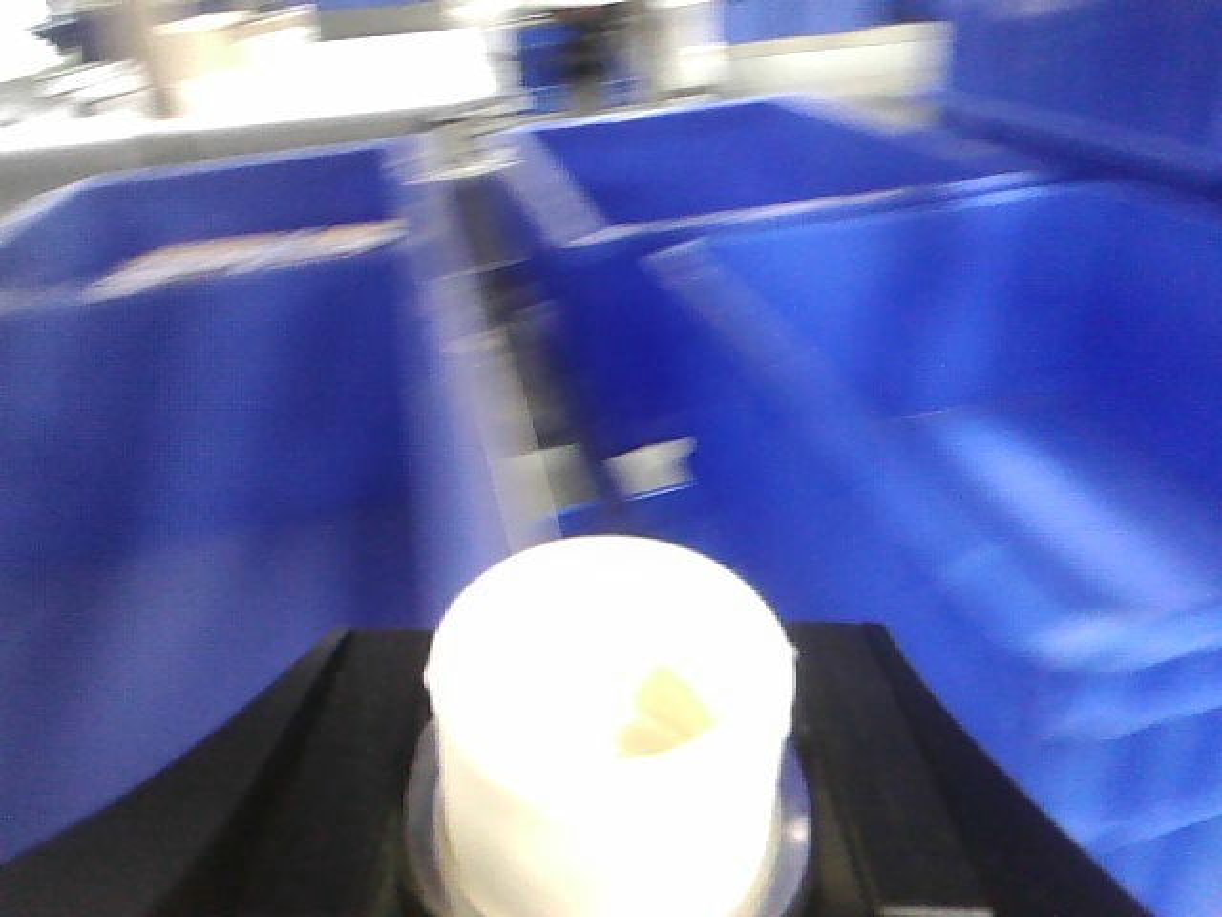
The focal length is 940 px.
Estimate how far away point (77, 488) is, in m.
0.57
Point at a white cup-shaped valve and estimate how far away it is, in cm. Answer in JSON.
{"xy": [608, 677], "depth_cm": 10.2}
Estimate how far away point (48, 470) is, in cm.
55.8
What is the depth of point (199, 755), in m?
0.09
